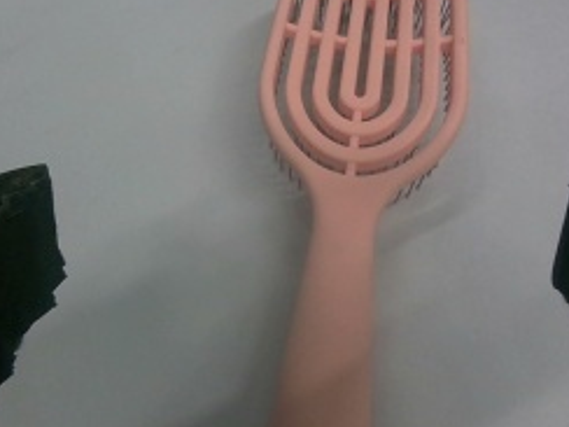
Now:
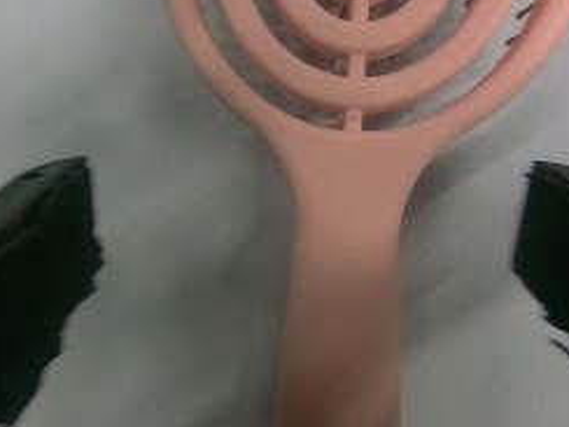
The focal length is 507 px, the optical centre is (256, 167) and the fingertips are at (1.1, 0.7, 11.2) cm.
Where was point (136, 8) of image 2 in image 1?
[228, 128]
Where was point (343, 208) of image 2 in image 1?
[342, 216]
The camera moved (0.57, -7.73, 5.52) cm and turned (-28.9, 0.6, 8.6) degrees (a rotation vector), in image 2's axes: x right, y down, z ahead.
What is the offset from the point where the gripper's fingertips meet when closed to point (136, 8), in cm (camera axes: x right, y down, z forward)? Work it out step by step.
Same point in image 1: (228, 128)
Lens distortion: small
Corrected for the turn = (228, 128) rotated by (28.9, -0.6, -8.6) degrees = (188, -158)
Shift in y = -158 − 8 = -166 px
Pixels from centre = -158 − 167 = -325 px
Depth = (focal length × move down − pixels from centre × move ahead) ÷ shift = (507 × (-7.73) − (-325) × 5.52) ÷ (-166) = (-3919.11 − (-1794)) ÷ (-166) = -2125.11 ÷ (-166) = 12.8 cm
Right of the camera = (x − centre x) × depth ÷ focal length = (136 − 256) × 12.8 ÷ 507 = -3.0 cm
Down from the camera = (y − centre y) × depth ÷ focal length = (8 − 167) × 12.8 ÷ 507 = -4.0 cm
Offset = (right, down, depth) − fingertips = (-3.0, -4.0, 12.8) − (1.1, 0.7, 11.2) = (-4.1, -4.7, 1.6) cm
Between the fingers? no
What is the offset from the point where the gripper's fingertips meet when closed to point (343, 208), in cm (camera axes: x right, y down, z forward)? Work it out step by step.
Same point in image 1: (342, 216)
Lens distortion: small
Corrected for the turn = (342, 216) rotated by (28.9, -0.6, -8.6) degrees = (330, -66)
Shift in y = -66 − 208 = -274 px
Pixels from centre = -66 − 167 = -233 px
Depth = (focal length × move down − pixels from centre × move ahead) ÷ shift = (507 × (-7.73) − (-233) × 5.52) ÷ (-274) = (-3919.11 − (-1286.16)) ÷ (-274) = -2632.95 ÷ (-274) = 9.6 cm
Right of the camera = (x − centre x) × depth ÷ focal length = (343 − 256) × 9.6 ÷ 507 = 1.6 cm
Down from the camera = (y − centre y) × depth ÷ focal length = (208 − 167) × 9.6 ÷ 507 = 0.8 cm
Offset = (right, down, depth) − fingertips = (1.6, 0.8, 9.6) − (1.1, 0.7, 11.2) = (0.5, 0.1, -1.6) cm
Between the fingers? yes
